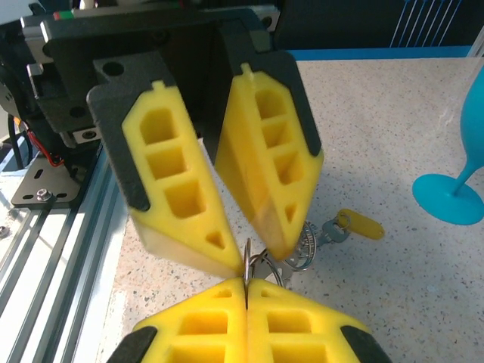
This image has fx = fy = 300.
Q: To put the key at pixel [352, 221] where the thin metal strip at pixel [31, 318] is, should it go right or left in the photo?
A: left
Q: is the thin metal strip down or up from the key in the photo? one word answer
A: down
